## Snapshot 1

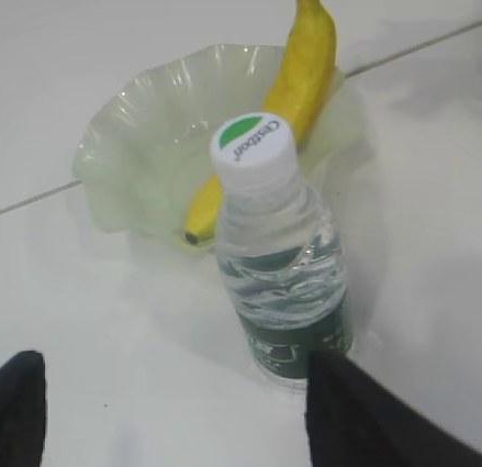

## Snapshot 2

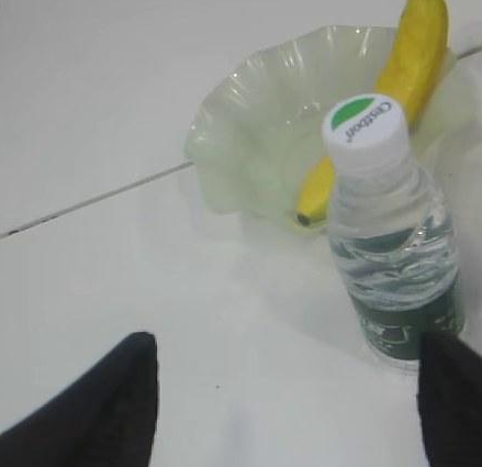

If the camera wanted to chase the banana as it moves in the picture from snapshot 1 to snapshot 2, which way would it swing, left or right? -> right
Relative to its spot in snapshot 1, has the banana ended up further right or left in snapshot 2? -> right
